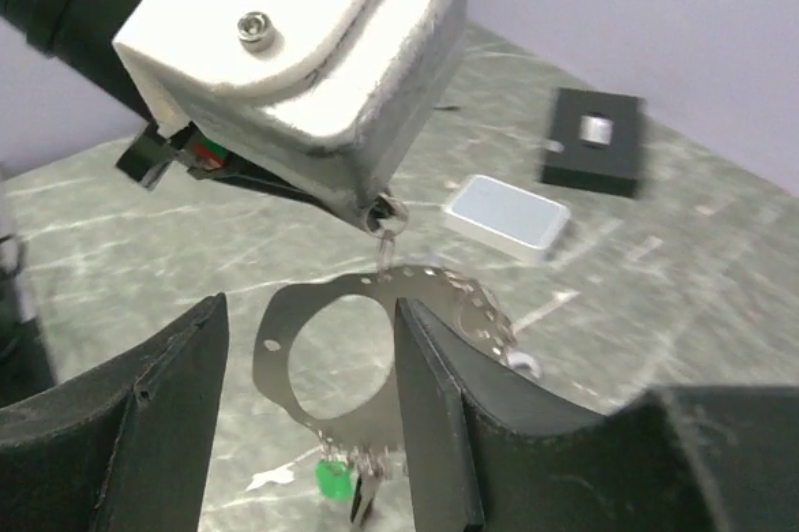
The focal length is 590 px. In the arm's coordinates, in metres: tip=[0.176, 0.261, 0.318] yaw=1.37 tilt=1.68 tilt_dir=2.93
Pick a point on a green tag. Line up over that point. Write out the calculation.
Green tag: pixel (337, 476)
Where the gripper would land: (312, 310)
Error right in the image: about -0.018 m (as if seen from straight overhead; perspective puts the point's pixel right of the landing spot)
Error up in the image: about 0.086 m (as if seen from straight overhead; perspective puts the point's pixel below the landing spot)
Image right, in the arm's axes = (cos(yaw), sin(yaw)) = (cos(1.37), sin(1.37)) = (0.199, 0.980)
Image up, in the arm's axes = (-sin(yaw), cos(yaw)) = (-0.980, 0.199)
Move = error right * image right + error up * image up = -0.018 * (0.199, 0.980) + 0.086 * (-0.980, 0.199) = (-0.088, -0.001) m
Goal = tip + move = (0.176, 0.261) + (-0.088, -0.001) = (0.088, 0.260) m
Distance to move = sqrt((-0.088)^2 + (-0.001)^2) = 0.088 m
Lined up to begin with (within 0.02 m)? 0.088 >= 0.02, so no
